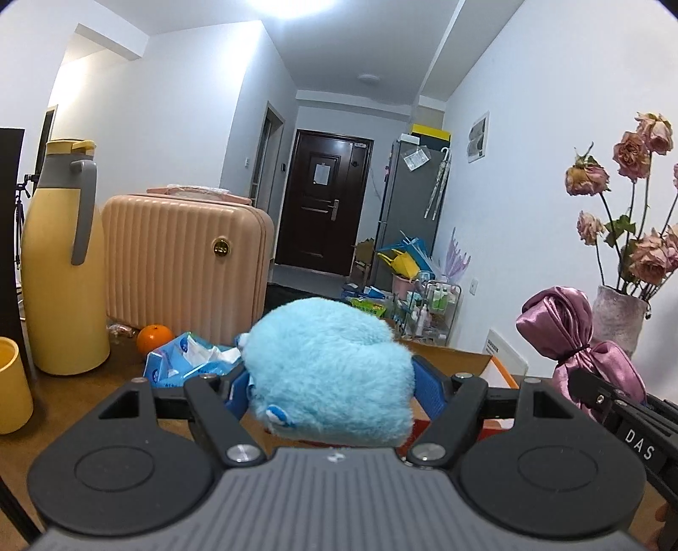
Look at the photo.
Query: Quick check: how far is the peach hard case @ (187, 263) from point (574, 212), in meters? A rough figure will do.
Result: Approximately 1.19 m
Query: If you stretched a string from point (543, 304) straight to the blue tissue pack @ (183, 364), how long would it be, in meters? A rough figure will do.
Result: Approximately 0.39 m
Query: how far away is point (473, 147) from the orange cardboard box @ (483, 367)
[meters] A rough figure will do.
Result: Approximately 2.04 m
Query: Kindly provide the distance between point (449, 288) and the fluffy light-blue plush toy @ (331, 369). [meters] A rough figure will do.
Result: Approximately 2.03 m
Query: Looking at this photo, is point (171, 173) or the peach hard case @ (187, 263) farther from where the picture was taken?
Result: Point (171, 173)
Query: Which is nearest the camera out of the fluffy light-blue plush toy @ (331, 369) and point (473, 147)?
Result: The fluffy light-blue plush toy @ (331, 369)
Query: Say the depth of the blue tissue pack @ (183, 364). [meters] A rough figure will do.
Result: Approximately 0.36 m
